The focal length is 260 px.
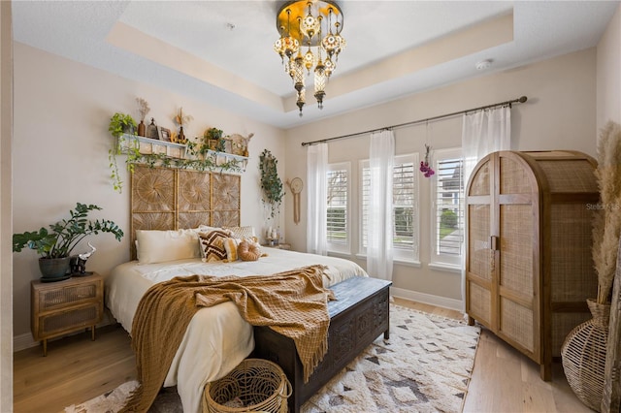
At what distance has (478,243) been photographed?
2736 millimetres

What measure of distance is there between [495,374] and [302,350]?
165cm

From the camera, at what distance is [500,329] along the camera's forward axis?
7.96ft

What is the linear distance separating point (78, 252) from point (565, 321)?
14.7ft

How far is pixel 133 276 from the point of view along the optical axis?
249 cm

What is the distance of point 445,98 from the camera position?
11.1ft

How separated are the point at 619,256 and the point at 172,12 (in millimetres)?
3865

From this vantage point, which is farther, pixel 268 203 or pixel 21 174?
pixel 268 203

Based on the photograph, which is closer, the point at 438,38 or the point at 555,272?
the point at 555,272

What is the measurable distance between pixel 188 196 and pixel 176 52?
176 centimetres

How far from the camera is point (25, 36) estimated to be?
240cm

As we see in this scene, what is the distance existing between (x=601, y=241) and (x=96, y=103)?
15.7ft

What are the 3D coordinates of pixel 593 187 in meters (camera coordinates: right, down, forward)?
(2.19, -0.15, 2.05)

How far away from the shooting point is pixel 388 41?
2832mm

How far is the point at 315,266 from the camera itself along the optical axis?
2650 millimetres

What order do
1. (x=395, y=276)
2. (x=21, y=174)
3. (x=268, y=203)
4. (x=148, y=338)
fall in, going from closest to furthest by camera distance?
(x=148, y=338) → (x=21, y=174) → (x=395, y=276) → (x=268, y=203)

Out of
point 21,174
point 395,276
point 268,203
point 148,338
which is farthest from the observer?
point 268,203

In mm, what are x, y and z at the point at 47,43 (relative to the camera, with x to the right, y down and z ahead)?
(-2492, -1547, 2504)

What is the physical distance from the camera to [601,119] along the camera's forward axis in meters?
2.41

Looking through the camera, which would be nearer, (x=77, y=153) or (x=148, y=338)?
(x=148, y=338)

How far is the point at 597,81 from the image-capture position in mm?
2512

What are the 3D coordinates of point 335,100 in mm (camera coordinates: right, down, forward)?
(355, -1525, 3799)

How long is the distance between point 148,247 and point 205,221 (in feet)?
3.31
